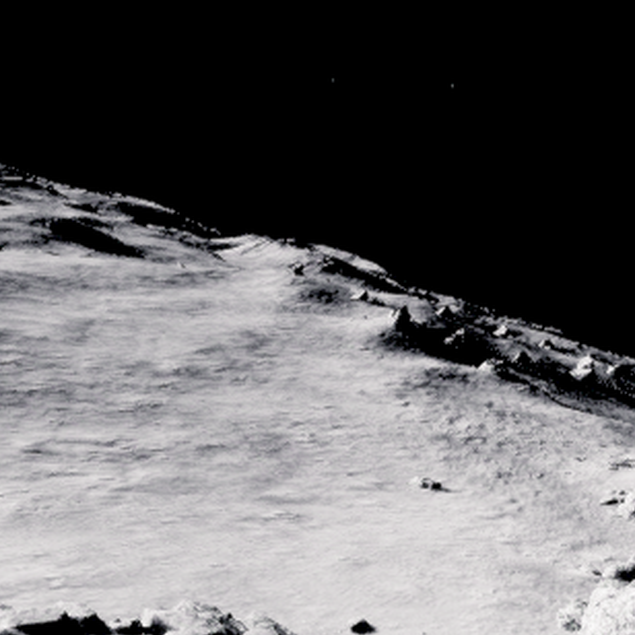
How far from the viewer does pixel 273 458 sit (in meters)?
37.5

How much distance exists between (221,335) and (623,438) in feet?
136

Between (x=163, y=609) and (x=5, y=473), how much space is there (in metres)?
16.2

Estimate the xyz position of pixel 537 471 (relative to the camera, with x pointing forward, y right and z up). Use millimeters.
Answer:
(41234, 13529, -9832)

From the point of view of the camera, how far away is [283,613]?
47.5 ft

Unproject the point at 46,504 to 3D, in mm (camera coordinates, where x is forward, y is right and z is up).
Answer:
(22689, -10006, -6901)

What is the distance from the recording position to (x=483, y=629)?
14.5m

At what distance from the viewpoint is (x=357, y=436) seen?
45247 mm

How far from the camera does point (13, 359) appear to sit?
4597cm

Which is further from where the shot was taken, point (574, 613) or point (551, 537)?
point (551, 537)

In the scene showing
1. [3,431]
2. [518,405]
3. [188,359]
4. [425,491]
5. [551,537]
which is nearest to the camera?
[551,537]

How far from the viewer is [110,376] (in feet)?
160

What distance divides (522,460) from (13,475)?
31529 mm

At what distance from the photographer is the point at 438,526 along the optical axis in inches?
1065

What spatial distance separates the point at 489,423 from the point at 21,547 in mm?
42871

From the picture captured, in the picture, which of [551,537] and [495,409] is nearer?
[551,537]

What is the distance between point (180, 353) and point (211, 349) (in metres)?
4.81

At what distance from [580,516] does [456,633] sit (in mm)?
21041

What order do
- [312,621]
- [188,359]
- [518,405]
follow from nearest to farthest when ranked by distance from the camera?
[312,621]
[188,359]
[518,405]

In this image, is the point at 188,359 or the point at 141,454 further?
the point at 188,359

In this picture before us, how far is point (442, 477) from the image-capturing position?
37811 millimetres

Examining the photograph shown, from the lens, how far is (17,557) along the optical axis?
54.4 feet

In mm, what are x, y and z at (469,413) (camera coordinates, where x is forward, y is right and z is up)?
(57112, 12774, -8639)
